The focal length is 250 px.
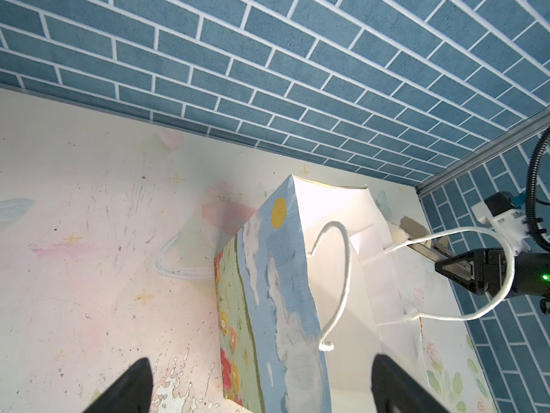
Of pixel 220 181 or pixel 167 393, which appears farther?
pixel 220 181

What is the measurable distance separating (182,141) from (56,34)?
235 mm

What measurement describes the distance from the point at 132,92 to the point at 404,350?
0.575m

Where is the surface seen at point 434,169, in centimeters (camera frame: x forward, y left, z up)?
(85.4, -51.6, 10.8)

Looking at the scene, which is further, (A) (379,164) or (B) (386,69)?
(A) (379,164)

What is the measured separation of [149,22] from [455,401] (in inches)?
37.03

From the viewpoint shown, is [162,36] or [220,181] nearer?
[162,36]

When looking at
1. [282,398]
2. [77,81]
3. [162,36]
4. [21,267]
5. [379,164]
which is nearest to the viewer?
[282,398]

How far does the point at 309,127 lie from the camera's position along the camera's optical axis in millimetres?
616

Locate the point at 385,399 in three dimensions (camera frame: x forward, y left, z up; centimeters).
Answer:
(8.0, -3.6, -5.9)

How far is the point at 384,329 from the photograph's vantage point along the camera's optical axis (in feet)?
0.856

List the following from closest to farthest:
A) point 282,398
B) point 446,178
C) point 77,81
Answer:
point 282,398
point 77,81
point 446,178

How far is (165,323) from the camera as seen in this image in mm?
373

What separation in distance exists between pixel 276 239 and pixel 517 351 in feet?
2.685

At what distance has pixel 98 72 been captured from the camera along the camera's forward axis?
441mm

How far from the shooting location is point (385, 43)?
0.470 metres

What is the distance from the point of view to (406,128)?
0.670 metres

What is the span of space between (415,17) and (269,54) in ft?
0.794

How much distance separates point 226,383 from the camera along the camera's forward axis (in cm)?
36.0

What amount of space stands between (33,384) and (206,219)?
316 mm

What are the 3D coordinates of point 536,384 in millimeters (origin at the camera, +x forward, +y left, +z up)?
(623, -641, -406)

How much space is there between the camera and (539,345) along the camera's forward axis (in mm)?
631

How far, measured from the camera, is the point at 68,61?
418 mm
